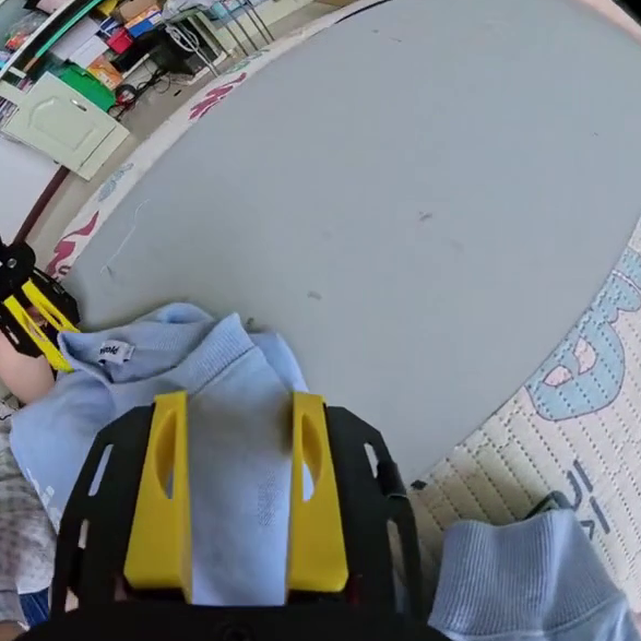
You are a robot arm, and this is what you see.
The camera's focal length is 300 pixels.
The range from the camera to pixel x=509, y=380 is 14.7 cm.
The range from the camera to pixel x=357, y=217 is 20.6 cm.
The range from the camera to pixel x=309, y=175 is 23.2 cm.
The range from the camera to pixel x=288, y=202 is 22.8 cm.
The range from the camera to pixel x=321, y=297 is 19.2 cm.
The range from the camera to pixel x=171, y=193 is 28.1 cm.
